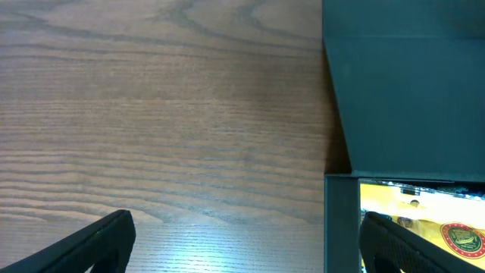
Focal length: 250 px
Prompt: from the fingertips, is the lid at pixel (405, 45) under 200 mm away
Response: No

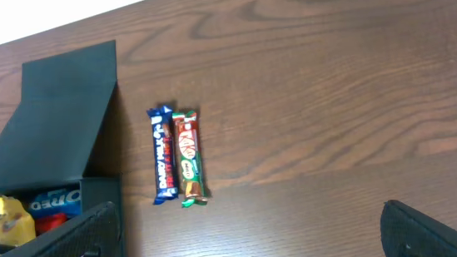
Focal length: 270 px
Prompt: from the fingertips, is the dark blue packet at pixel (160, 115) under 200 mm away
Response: No

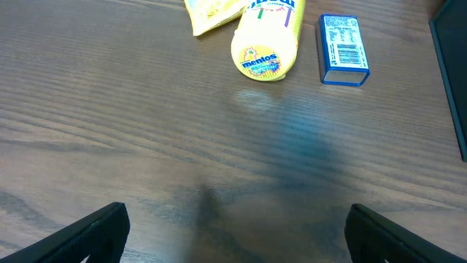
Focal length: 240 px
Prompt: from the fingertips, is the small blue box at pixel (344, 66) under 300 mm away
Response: Yes

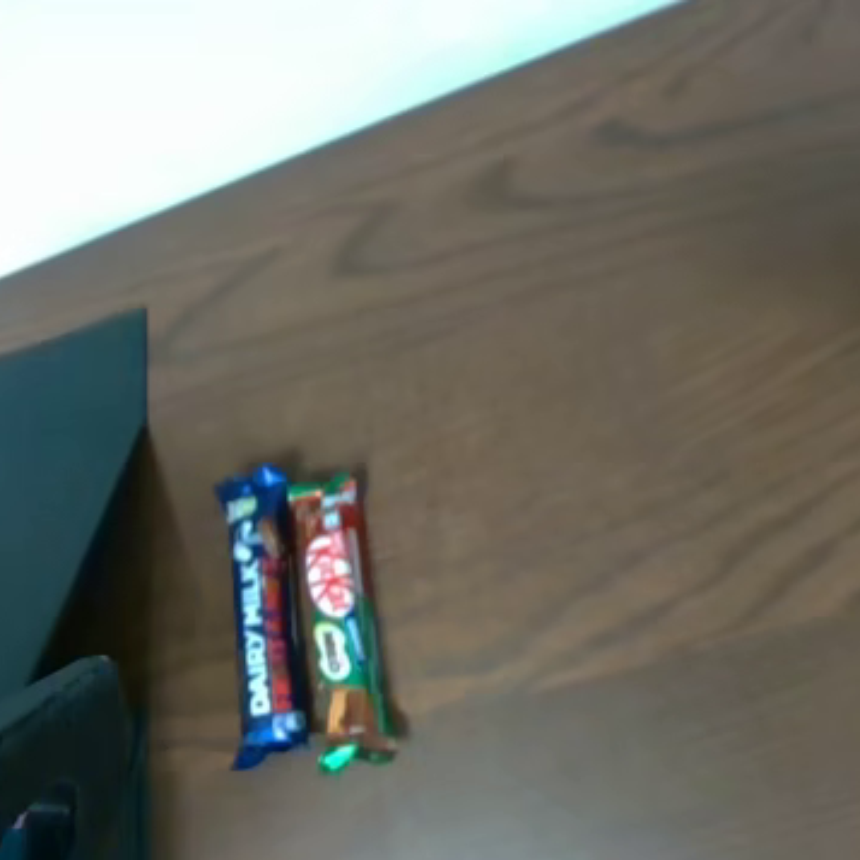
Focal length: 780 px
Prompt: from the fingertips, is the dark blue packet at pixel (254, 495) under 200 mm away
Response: No

